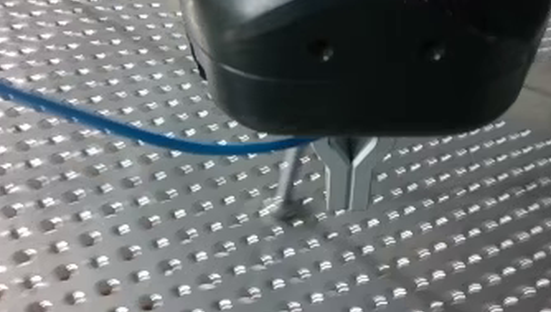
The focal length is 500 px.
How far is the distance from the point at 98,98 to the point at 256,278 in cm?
15.6

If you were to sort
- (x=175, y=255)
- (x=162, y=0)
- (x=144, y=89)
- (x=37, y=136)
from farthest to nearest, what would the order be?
(x=162, y=0), (x=144, y=89), (x=37, y=136), (x=175, y=255)

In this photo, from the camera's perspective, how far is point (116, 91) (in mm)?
324

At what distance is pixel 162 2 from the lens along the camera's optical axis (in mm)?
407

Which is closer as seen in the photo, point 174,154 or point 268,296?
point 268,296

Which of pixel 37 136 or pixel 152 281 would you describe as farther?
pixel 37 136

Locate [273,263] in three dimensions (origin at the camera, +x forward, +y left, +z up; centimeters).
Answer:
(25.2, 0.1, -5.4)

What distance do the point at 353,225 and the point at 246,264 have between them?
0.220 feet

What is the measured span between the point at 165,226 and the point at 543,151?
0.904 ft

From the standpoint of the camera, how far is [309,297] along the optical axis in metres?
0.241

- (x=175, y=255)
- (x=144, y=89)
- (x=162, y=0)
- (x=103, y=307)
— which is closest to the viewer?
(x=103, y=307)

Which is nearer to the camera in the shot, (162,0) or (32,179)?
(32,179)

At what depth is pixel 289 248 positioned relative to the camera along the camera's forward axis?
260 mm

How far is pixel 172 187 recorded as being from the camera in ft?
0.908

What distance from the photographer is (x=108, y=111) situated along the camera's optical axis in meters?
0.311

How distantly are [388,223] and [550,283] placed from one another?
95mm

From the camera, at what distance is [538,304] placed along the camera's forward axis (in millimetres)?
260

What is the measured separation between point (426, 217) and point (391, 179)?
0.107 ft

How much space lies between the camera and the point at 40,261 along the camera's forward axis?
0.234 metres

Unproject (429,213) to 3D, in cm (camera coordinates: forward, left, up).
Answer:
(29.4, -9.2, -3.5)

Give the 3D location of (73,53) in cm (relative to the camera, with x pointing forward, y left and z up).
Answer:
(34.3, 13.3, 6.7)

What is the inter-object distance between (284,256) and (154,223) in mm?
68

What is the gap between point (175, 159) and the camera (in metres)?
0.291
